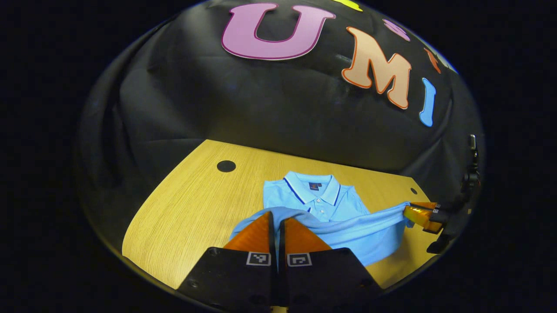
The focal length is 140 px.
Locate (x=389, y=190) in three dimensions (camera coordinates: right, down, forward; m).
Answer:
(0.395, 0.122, 0.372)

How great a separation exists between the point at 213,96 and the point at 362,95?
0.45 metres

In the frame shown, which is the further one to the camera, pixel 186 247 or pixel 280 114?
pixel 280 114

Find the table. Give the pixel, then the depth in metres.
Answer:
[196,204], 0.230 metres

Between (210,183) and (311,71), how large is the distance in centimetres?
41.8

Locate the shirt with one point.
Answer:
(348, 234)

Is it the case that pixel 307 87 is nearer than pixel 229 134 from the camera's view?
Yes

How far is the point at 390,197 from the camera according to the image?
33.6cm

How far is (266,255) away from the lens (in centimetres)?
6.5

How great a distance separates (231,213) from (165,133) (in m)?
0.43

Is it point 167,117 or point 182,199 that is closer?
point 182,199

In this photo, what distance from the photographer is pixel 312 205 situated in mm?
279

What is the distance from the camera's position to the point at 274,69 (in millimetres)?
303

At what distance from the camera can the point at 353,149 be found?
0.44 m

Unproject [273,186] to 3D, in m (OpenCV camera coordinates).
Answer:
(-0.013, 0.069, 0.315)

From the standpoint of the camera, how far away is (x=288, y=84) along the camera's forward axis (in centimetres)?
33.0

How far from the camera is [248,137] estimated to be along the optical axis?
442 millimetres

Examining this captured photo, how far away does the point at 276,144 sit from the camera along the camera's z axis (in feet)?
1.48

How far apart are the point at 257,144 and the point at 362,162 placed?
1.298ft
